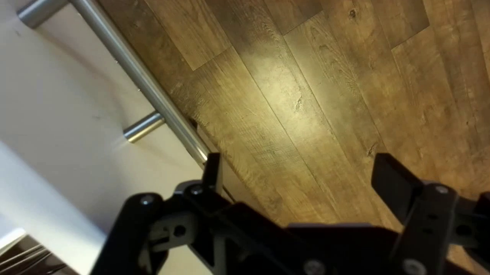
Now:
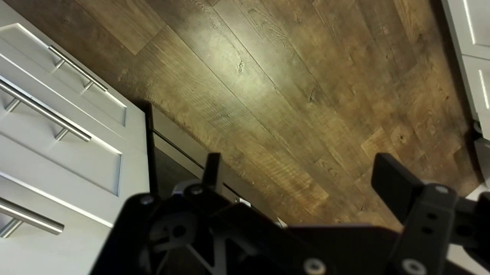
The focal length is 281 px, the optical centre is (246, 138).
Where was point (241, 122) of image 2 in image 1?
[287, 163]
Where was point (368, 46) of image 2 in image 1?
[447, 107]
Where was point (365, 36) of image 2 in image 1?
[444, 95]
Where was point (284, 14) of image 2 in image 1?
[357, 56]
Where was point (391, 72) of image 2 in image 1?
[470, 141]
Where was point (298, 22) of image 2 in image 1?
[371, 67]
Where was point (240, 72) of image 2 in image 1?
[297, 108]
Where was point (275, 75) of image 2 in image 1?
[335, 118]
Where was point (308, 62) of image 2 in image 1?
[374, 111]
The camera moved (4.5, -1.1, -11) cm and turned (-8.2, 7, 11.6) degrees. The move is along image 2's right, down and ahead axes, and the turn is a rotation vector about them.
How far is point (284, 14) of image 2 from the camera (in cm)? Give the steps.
Same point in image 1: (357, 56)
Lens distortion: small
Without the rotation = (357, 56) rotated by (8.2, -7, -11.6) degrees = (301, -4)
Disparity in y = -4 - 14 = -18 px
Pixels from centre = -4 - 138 = -142 px
Depth = (focal length * move down - pixels from centre * move ahead) / disparity = (281 * (-1.1) - (-142) * (-11)) / (-18) = (-309.1 - 1562) / (-18) = -1871.1 / (-18) = 103.9 cm
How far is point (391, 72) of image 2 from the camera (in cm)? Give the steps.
Same point in image 1: (470, 141)
Lens distortion: small
Without the rotation = (470, 141) rotated by (8.2, -7, -11.6) degrees = (415, 63)
Disparity in x = 415 - 391 = 24 px
Pixels from centre = 415 - 246 = 169 px
Depth = (focal length * move right - pixels from centre * move ahead) / disparity = (281 * 4.5 - 169 * (-11)) / 24 = (1264.5 - (-1859)) / 24 = 3123.5 / 24 = 130.1 cm
